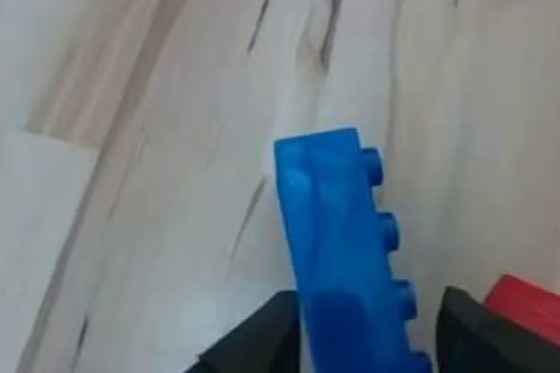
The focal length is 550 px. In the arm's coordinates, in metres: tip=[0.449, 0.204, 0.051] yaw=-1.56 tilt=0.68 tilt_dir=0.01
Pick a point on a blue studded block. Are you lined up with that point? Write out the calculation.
Blue studded block: at (352, 278)
Where the gripper would land if lowered vertically: (365, 320)
Error right in the picture: about -0.003 m
Error up in the picture: about 0.009 m
Picture right, in the arm's axes = (cos(yaw), sin(yaw)) = (cos(-1.56), sin(-1.56)) = (0.011, -1.000)
Picture up, in the arm's axes = (-sin(yaw), cos(yaw)) = (1.000, 0.011)
Move = error right * picture right + error up * picture up = -0.003 * (0.011, -1.000) + 0.009 * (1.000, 0.011) = (0.009, 0.003) m
Target = tip + move = (0.449, 0.204) + (0.009, 0.003) = (0.458, 0.207) m
Length of the move = sqrt(0.009^2 + 0.003^2) = 0.009 m
Lined up (within 0.02 m)? 0.009 < 0.02, so yes
